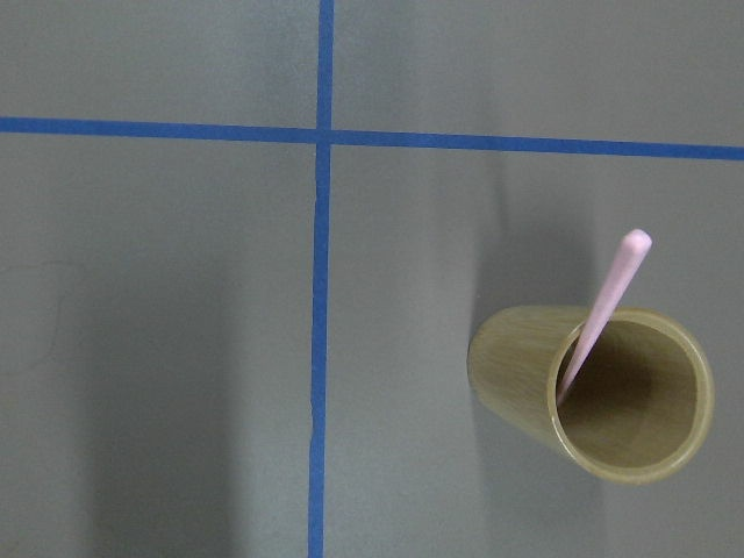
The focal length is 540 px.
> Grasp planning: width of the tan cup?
approximately 7.2 cm
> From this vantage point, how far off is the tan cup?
approximately 27.7 cm
